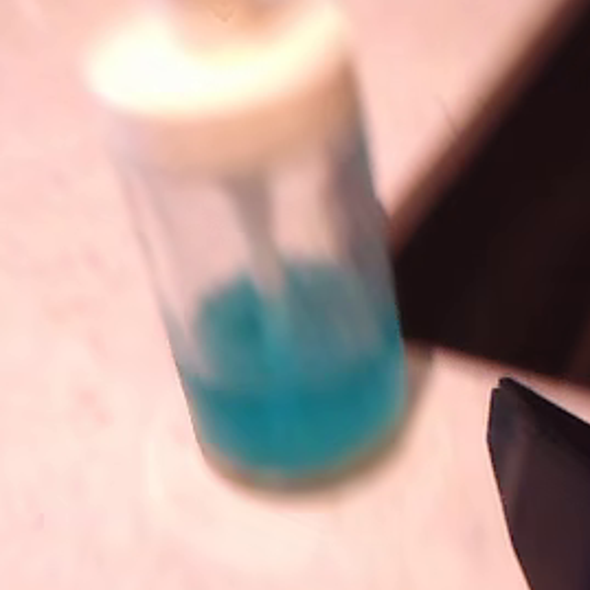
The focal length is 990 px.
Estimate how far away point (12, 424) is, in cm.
30.5
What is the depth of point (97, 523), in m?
0.266
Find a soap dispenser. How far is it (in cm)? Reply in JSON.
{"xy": [224, 88], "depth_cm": 19.9}
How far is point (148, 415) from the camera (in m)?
0.295
